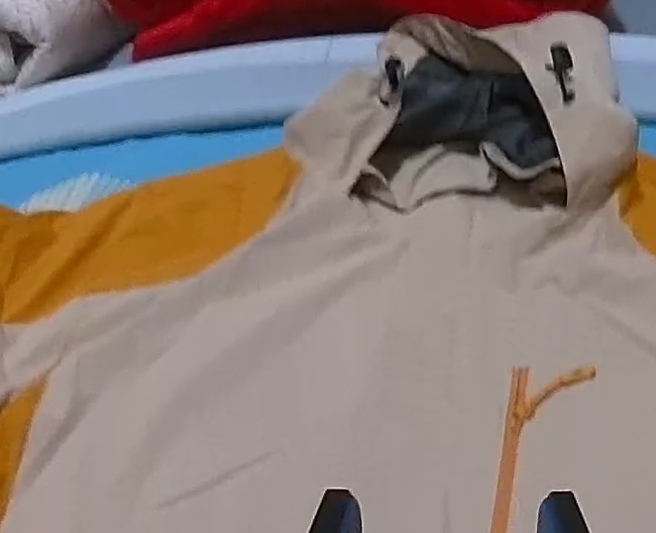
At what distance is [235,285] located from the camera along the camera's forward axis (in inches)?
14.78

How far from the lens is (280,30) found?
652mm

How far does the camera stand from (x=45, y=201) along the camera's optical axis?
1.812 feet

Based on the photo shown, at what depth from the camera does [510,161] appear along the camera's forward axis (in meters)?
0.39

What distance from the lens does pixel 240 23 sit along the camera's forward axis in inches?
25.43

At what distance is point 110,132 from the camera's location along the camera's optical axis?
0.60 meters

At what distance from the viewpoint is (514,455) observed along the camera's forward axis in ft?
0.86

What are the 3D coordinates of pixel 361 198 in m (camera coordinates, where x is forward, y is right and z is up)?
(0.403, 0.021, 0.045)

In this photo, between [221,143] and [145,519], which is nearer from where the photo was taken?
[145,519]

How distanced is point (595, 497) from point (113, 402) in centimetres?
26.5

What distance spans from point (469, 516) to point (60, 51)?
713mm

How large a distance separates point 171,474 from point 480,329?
0.18 metres

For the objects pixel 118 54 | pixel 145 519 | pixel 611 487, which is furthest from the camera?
pixel 118 54

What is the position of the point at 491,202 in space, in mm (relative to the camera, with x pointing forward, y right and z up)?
(386, 104, 43)

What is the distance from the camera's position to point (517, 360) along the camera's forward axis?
300 mm

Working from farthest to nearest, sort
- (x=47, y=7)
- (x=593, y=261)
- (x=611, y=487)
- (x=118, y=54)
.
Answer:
(x=118, y=54)
(x=47, y=7)
(x=593, y=261)
(x=611, y=487)

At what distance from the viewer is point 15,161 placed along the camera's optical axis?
639mm

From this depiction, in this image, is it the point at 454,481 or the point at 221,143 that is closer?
the point at 454,481

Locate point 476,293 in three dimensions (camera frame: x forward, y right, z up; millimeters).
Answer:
(335, 82, -15)

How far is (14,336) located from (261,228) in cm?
19.0

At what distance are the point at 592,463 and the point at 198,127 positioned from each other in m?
0.46

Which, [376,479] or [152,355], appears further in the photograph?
[152,355]

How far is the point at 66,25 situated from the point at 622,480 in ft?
2.47
